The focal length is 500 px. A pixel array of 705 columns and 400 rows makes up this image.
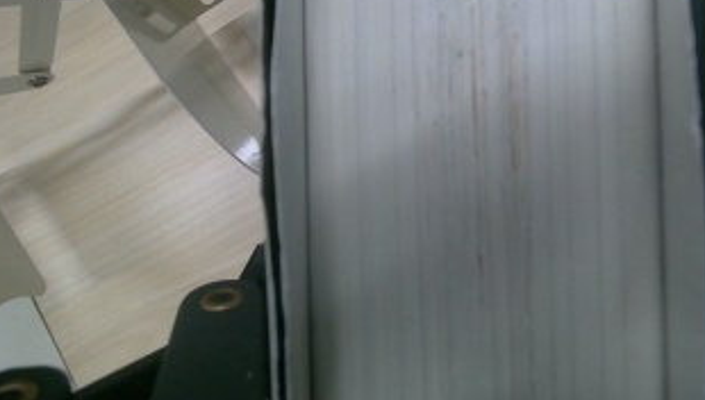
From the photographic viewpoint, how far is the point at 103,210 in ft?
0.948

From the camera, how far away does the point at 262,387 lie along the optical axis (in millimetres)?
64

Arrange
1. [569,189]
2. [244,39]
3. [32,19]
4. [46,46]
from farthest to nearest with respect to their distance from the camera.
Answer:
1. [244,39]
2. [46,46]
3. [32,19]
4. [569,189]

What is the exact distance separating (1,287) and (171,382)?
22.7 centimetres

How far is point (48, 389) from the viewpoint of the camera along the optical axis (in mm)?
67

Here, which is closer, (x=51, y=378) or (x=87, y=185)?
(x=51, y=378)

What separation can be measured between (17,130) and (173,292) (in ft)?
0.420

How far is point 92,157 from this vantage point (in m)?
0.289

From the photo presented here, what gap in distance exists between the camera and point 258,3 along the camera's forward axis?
0.934 feet

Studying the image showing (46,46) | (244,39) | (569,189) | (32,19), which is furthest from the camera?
(244,39)

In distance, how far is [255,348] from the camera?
0.231ft

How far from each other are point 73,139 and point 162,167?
0.173 feet

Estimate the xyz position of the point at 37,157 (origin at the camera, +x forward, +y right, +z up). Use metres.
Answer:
(0.290, -0.178, 0.024)

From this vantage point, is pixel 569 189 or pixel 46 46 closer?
pixel 569 189

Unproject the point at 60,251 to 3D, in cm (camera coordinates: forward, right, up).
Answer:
(29.0, -16.5, -2.9)

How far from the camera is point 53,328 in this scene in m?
0.291

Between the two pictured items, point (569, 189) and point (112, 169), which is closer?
point (569, 189)

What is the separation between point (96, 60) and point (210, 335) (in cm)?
26.8

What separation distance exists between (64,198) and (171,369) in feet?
0.865

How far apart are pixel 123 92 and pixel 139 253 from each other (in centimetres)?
9.2

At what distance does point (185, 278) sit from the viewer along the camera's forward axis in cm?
28.7

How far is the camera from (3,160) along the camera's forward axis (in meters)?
0.291

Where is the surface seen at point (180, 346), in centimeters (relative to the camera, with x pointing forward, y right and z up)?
(7.1, -2.4, -2.0)
